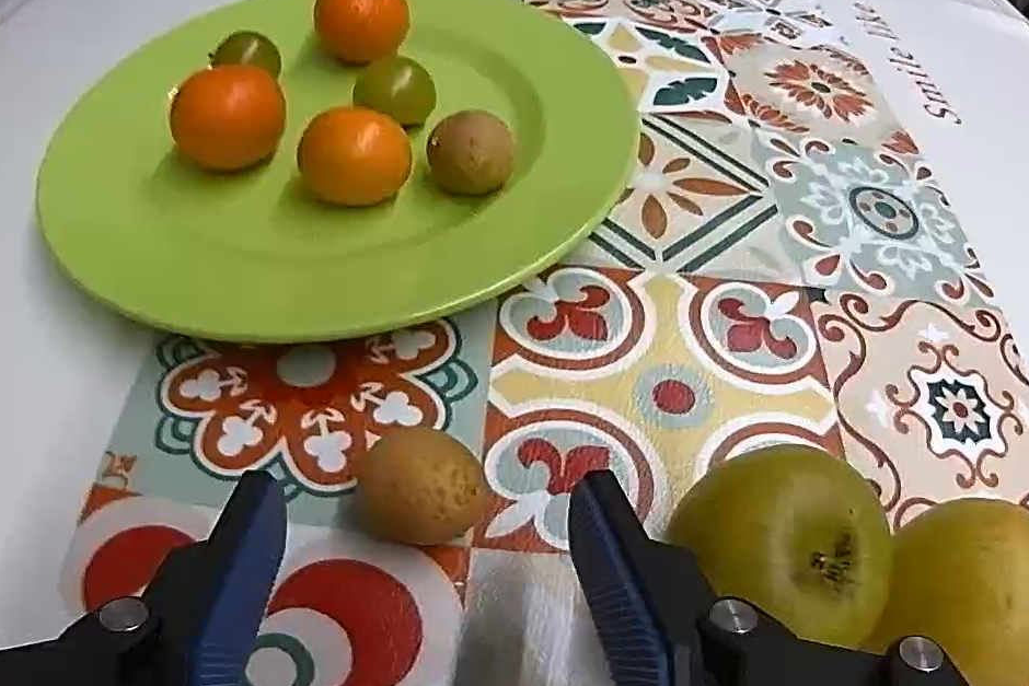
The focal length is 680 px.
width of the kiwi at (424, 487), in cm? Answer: 2.9
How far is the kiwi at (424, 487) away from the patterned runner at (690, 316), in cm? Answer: 10.0
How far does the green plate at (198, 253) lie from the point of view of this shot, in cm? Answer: 19.6
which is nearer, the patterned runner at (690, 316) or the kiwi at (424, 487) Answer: kiwi
